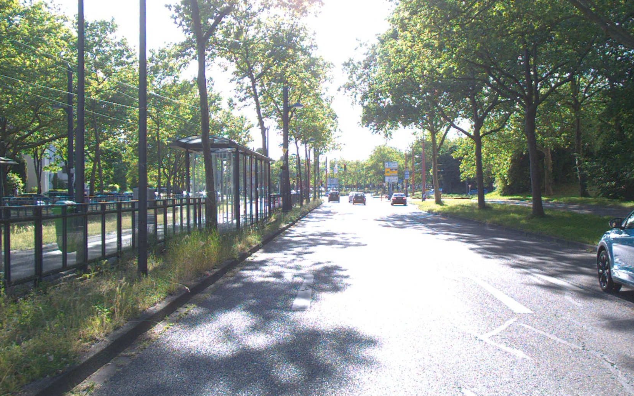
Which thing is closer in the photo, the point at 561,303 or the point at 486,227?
the point at 561,303

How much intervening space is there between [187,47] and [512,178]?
49439 millimetres

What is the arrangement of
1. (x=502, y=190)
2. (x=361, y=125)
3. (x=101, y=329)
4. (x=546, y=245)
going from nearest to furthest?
1. (x=101, y=329)
2. (x=546, y=245)
3. (x=361, y=125)
4. (x=502, y=190)

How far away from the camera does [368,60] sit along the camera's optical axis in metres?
56.2

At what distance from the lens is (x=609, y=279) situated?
32.4 ft

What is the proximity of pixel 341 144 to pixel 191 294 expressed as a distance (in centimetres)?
6984

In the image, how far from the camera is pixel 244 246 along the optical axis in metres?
14.5

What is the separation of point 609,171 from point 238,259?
34353 millimetres

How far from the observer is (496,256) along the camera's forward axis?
1477cm

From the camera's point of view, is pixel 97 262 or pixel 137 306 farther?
pixel 97 262

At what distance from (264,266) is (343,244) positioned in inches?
214

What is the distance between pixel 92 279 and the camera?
8.63 metres

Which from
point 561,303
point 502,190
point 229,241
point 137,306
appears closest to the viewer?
point 137,306

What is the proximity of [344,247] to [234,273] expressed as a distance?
19.5 feet

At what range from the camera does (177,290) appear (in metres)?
8.41

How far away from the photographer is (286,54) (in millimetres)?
30619

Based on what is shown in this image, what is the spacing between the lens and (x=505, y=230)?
2506 cm

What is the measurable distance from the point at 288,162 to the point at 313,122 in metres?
18.9

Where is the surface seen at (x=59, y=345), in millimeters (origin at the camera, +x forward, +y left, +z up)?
(5316, 2158, -1179)

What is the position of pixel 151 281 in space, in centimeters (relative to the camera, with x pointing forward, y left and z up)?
(875, 229, -110)

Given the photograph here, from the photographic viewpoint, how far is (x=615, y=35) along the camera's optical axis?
52.4 ft

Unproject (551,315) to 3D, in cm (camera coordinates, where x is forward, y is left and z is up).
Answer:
(777, -297, -142)

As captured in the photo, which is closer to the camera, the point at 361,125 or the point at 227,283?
the point at 227,283
